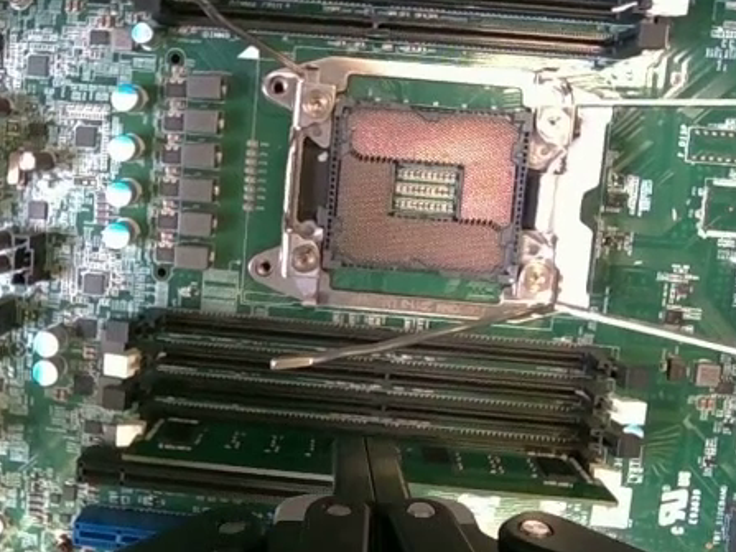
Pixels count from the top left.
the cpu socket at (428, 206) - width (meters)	0.087
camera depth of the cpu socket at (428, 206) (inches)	7.8
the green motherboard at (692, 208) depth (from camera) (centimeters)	19.6
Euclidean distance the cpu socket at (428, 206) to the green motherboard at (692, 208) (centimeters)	8.0
